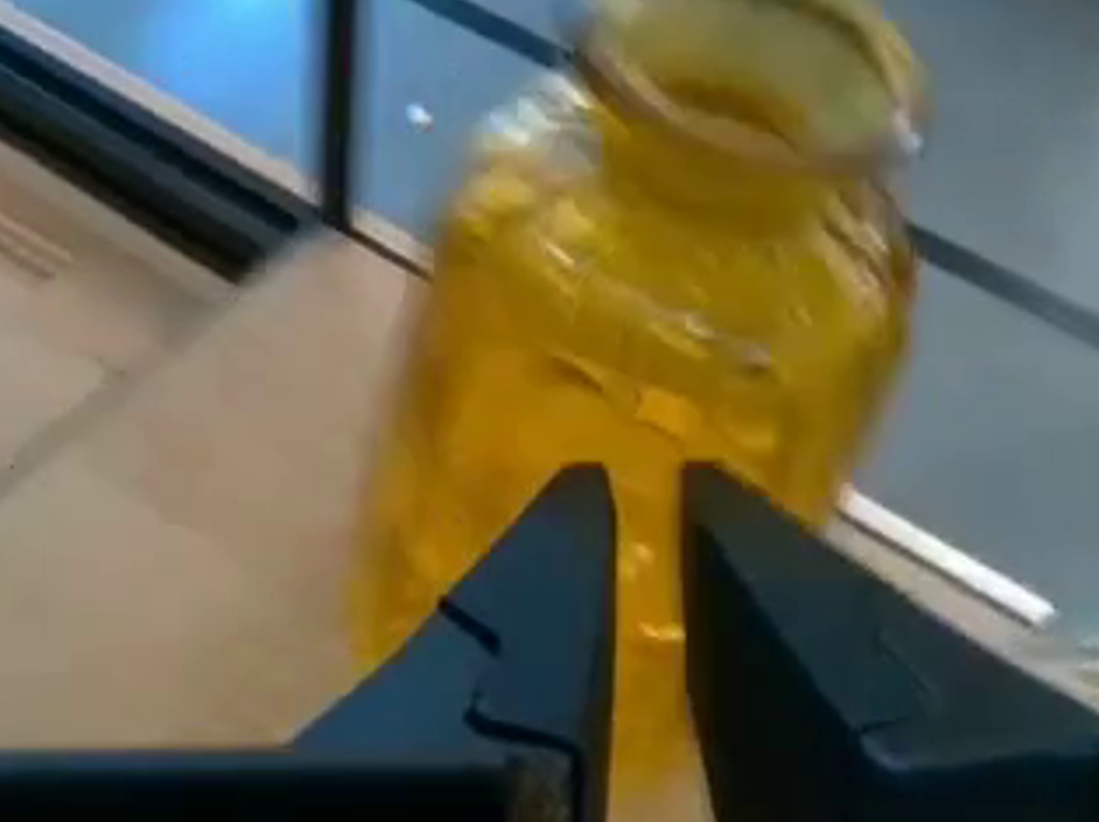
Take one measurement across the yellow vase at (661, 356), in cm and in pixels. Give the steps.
Physical span ≈ 5.4 cm
Opposite edges: (432, 259), (860, 441)
Apparent span = √((860 − 432)² + (441 − 259)²) = 465 px
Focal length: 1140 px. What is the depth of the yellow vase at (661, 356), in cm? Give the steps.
Distance from the camera = focal length × physical span ÷ apparent span = 1140 × 5.4 ÷ 465 = 13.2 cm
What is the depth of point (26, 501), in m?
0.186
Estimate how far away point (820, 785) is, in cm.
6.5
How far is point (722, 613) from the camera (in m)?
0.083
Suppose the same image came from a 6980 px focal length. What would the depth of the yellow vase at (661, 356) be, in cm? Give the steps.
Distance from the camera = focal length × physical span ÷ apparent span = 6980 × 5.4 ÷ 465 = 81.1 cm
